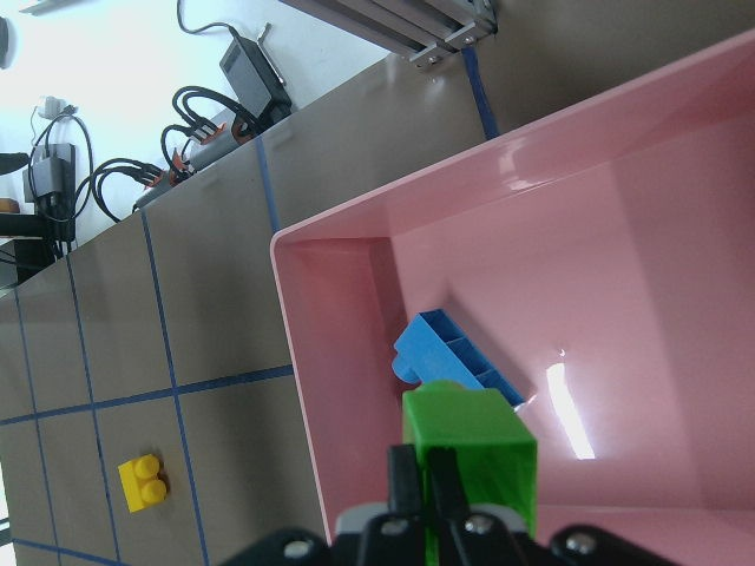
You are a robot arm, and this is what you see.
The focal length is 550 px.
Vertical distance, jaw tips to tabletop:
24 cm.
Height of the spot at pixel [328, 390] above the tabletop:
8 cm.
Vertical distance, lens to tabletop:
37 cm.
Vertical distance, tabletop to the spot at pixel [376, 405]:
3 cm.
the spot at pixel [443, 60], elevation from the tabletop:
0 cm.
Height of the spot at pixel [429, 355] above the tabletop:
4 cm.
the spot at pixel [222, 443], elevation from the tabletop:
0 cm.
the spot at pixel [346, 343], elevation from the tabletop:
5 cm.
